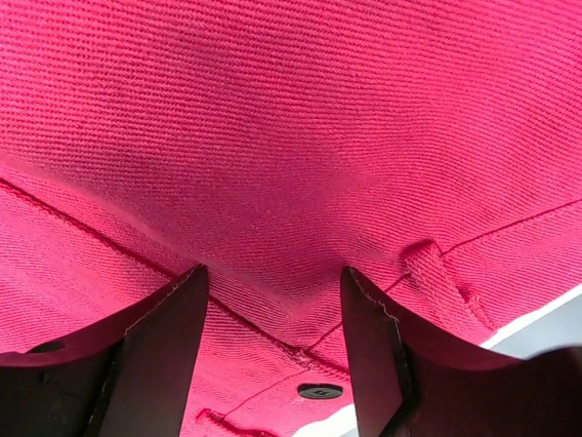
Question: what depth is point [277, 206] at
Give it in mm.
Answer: 131 mm.

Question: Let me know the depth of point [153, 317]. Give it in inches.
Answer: 3.6 in.

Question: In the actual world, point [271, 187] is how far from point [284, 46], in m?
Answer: 0.042 m.

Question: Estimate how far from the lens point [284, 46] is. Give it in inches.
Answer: 3.9 in.

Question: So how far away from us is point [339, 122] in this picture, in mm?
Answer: 114 mm.

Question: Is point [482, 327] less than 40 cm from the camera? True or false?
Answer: True.

